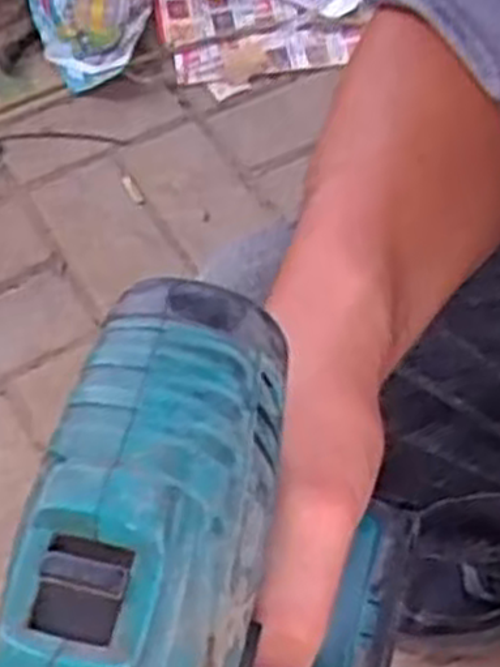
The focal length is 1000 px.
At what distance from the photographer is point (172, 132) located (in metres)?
1.049

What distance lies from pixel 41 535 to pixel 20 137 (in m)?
0.900

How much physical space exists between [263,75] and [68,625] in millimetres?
963

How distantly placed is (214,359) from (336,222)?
0.139 metres

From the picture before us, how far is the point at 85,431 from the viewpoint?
0.207 meters

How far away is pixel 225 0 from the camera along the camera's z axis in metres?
1.156

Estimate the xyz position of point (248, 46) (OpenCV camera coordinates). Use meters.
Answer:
(-0.003, -0.300, 1.119)

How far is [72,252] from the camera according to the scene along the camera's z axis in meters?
0.956

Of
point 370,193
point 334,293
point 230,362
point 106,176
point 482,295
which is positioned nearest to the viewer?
point 230,362

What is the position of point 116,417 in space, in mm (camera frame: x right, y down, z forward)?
(-28, 17, 205)

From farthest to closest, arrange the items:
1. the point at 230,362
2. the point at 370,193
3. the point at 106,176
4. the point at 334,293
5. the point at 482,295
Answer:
the point at 106,176 > the point at 482,295 > the point at 370,193 > the point at 334,293 > the point at 230,362

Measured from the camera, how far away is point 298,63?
1.109m

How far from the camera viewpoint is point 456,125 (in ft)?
1.238

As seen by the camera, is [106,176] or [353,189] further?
[106,176]

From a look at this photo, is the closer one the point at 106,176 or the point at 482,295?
the point at 482,295

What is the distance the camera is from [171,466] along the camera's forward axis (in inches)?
7.83

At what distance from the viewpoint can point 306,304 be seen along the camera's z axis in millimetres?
304

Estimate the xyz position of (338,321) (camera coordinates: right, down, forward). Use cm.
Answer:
(2.6, -0.3, 29.5)

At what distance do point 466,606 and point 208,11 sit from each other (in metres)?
0.736

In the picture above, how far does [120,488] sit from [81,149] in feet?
2.865

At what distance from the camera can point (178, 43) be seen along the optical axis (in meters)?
1.120

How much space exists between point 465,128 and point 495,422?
0.398 feet

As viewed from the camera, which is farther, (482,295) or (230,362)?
(482,295)
